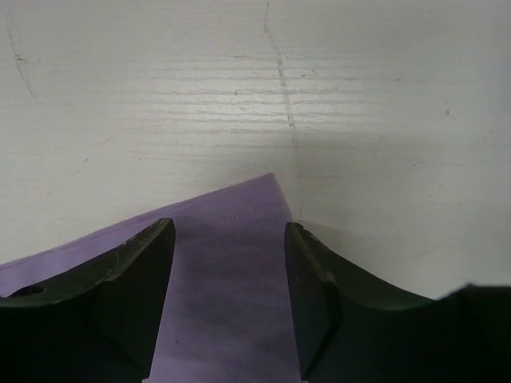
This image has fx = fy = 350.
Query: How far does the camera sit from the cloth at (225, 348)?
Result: 16.7 cm or so.
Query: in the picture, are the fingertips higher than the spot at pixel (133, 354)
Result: Yes.
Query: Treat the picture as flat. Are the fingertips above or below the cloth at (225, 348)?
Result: The fingertips appear above the cloth at (225, 348) in the picture.
